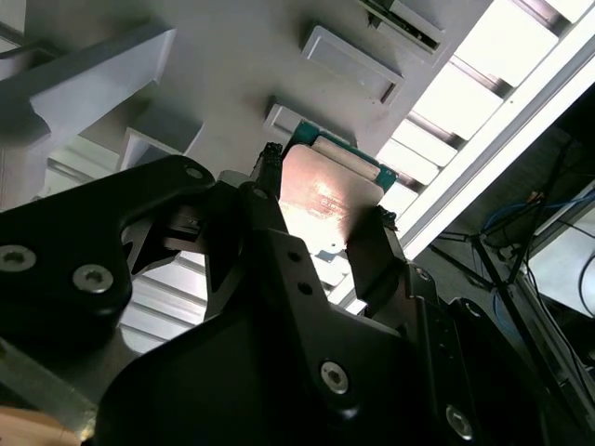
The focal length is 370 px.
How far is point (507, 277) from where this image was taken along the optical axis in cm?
101.3

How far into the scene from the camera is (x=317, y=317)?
0.073 m

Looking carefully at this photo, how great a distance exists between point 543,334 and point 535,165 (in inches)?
20.24

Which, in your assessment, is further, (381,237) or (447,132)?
(447,132)

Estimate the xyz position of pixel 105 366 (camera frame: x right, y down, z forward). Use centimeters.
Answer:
(-3.2, 2.4, 6.1)

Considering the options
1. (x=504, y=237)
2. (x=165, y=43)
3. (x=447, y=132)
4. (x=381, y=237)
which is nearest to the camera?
(x=381, y=237)

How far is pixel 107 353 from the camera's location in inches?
2.48

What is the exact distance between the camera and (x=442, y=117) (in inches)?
9.16

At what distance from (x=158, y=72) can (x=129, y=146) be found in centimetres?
4.8

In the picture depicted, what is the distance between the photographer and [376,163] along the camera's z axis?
5.55 inches

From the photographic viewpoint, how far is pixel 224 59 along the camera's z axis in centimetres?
21.2

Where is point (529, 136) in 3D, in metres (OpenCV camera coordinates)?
(0.151, -0.055, 0.237)

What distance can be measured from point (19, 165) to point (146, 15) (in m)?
0.140

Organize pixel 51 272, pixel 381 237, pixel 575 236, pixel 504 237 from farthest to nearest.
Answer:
pixel 504 237 > pixel 575 236 > pixel 381 237 > pixel 51 272

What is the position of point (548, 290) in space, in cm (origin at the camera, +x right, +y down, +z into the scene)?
(88.6, 24.2, 127.7)

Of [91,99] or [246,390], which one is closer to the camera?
[246,390]

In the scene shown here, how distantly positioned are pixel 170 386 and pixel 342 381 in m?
0.028

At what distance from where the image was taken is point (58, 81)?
0.120 meters

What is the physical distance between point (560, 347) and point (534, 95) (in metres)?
1.095

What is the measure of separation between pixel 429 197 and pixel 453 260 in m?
0.893

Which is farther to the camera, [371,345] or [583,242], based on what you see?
[583,242]

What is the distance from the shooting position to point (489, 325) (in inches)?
4.14

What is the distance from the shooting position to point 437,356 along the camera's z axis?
3.12 inches
